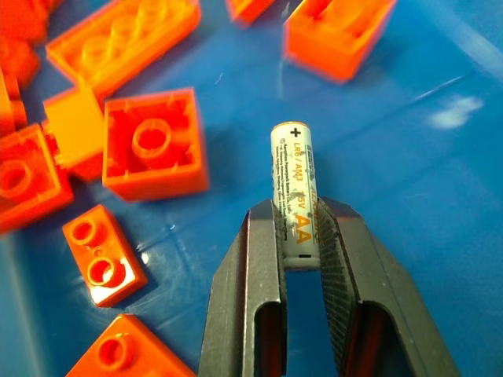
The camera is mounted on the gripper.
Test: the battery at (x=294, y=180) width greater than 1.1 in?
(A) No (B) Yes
A
